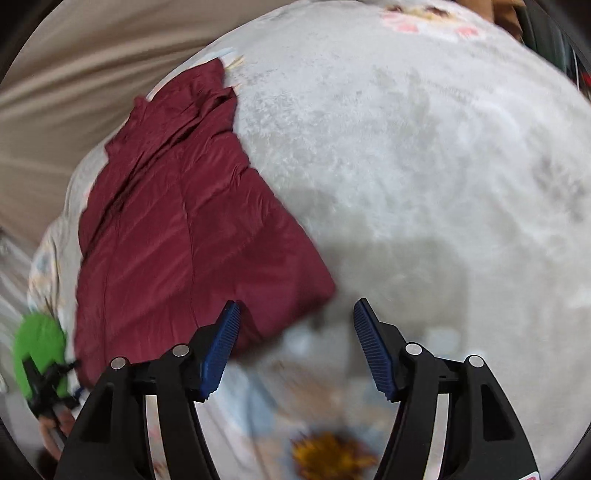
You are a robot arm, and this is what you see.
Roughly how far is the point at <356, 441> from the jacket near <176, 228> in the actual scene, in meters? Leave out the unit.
0.213
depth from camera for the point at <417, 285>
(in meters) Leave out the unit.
0.114
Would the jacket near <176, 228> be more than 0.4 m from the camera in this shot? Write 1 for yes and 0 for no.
0
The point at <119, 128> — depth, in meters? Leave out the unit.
0.456
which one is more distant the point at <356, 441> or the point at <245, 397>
point at <245, 397>
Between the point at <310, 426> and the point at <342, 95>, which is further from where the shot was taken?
point at <342, 95>
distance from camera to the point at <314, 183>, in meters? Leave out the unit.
0.164
